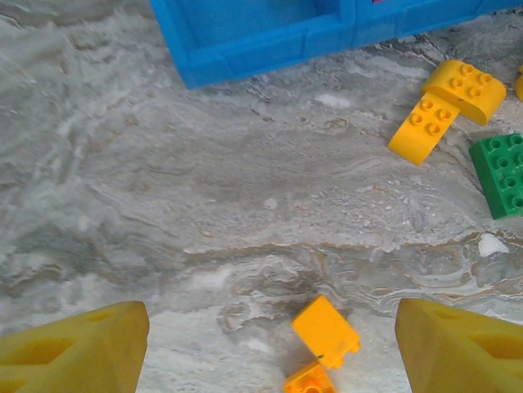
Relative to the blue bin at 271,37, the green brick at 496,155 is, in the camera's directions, 7.0 in to the right, 3.9 in down and 0.4 in back.
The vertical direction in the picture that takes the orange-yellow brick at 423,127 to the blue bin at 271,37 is up.
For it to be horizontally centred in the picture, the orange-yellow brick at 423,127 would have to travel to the left.
